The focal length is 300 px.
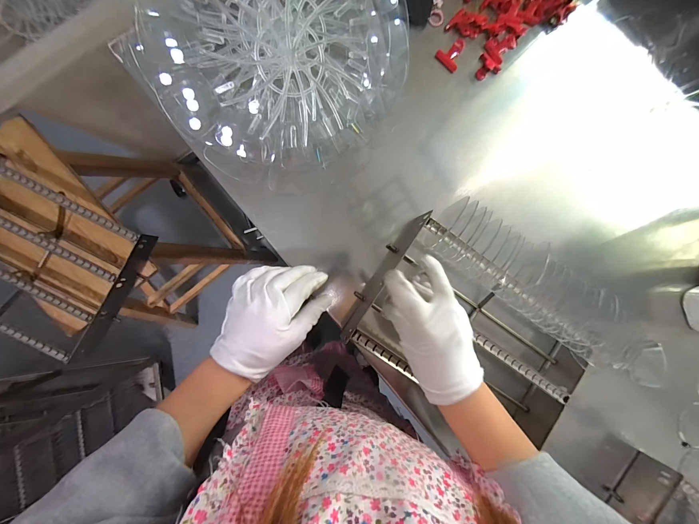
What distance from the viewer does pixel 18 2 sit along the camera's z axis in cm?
56.5

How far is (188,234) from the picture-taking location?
1.254 m

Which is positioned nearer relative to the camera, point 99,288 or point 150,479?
point 150,479

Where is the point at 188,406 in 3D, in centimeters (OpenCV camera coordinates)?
(-15.0, 13.5, 28.4)

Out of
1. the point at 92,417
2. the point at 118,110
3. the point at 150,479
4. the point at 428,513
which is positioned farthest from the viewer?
the point at 92,417

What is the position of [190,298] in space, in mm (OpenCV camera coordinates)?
(-516, 119, 990)

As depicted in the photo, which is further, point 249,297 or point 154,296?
point 154,296

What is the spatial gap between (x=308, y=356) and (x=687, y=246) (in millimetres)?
715

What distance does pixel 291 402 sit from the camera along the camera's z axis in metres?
0.439

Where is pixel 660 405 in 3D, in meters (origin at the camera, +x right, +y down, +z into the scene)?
(0.534, 0.248, 0.523)

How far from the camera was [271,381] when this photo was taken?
497mm

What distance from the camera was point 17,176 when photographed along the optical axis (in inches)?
19.63

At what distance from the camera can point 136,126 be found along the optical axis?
0.818 m

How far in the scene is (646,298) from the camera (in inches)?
21.32

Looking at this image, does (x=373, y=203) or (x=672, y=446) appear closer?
(x=672, y=446)

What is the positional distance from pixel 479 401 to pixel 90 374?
4.702 ft

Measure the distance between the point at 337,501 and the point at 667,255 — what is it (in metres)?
0.661

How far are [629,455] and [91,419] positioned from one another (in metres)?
1.245

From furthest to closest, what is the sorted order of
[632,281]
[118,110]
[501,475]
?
[118,110] → [632,281] → [501,475]

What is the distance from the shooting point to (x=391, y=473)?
216mm

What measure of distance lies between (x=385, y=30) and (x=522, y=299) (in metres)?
0.460

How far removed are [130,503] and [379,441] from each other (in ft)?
0.643

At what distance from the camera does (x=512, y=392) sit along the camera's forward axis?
57.4 centimetres
